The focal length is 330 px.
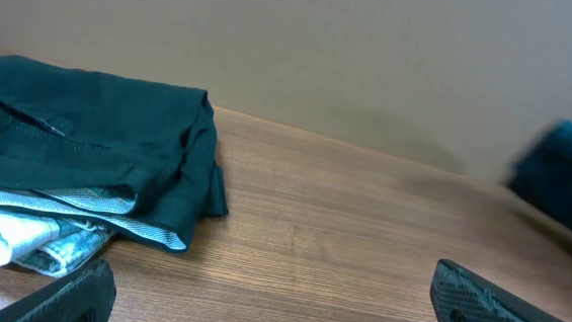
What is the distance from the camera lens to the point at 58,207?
0.756ft

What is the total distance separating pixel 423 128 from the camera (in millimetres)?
635

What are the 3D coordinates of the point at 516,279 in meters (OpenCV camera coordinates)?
(0.303, 0.156, 0.437)

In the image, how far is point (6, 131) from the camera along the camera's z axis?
0.902ft

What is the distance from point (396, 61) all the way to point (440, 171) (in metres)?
0.25

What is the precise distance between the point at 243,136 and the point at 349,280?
0.29 m

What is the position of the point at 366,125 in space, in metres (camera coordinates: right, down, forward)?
(0.154, -0.069, 0.633)

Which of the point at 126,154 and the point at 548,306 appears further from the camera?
the point at 548,306

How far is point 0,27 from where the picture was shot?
53.6 cm

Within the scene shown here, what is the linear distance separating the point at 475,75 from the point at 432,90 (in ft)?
0.24

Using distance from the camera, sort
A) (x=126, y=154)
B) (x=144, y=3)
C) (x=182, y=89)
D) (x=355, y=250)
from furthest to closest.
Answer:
(x=144, y=3), (x=182, y=89), (x=355, y=250), (x=126, y=154)

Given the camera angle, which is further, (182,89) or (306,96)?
(306,96)

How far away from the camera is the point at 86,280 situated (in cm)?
8.0

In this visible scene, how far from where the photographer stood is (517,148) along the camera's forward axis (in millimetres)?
660

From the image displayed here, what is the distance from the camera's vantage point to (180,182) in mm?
311

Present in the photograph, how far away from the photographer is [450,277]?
8.8cm

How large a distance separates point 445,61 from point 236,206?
44.1 cm

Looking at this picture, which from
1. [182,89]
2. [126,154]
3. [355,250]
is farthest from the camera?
[182,89]

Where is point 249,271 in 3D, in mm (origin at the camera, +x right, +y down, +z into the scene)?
(-34, 104, 309)

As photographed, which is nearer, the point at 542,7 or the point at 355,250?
the point at 355,250

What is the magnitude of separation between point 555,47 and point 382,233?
0.45 m

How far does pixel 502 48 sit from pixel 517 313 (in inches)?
24.59

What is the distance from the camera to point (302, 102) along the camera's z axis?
0.61m
